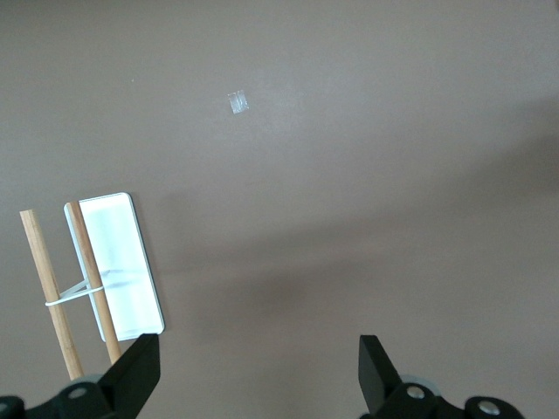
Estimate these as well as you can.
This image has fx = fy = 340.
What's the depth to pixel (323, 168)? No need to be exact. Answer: about 20 inches
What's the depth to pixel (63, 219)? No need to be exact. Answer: about 21 inches
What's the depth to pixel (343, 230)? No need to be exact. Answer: about 21 inches
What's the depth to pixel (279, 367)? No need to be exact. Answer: about 23 inches
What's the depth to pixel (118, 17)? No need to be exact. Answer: about 19 inches
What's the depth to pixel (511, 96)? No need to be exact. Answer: about 20 inches
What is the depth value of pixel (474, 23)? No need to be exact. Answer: about 19 inches
